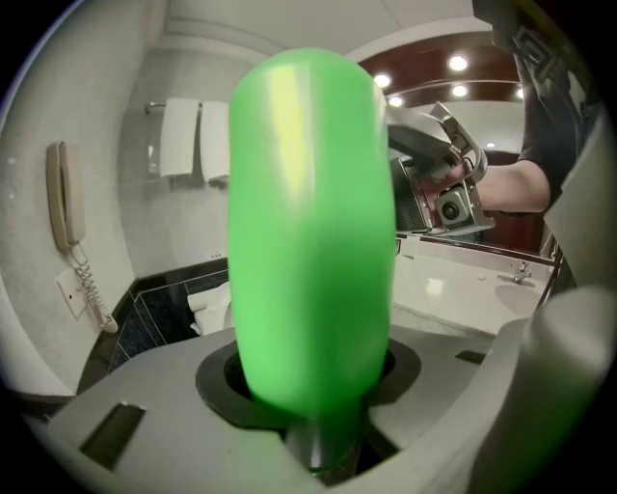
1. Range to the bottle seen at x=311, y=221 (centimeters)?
4.4 cm.
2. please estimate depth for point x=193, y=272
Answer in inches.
Looks like 23.0 in.
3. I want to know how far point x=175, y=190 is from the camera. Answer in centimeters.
48.5 cm or so.
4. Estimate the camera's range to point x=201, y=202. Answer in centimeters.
56.8 cm, roughly.
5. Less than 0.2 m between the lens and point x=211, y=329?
No.
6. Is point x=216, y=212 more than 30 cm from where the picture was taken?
Yes.
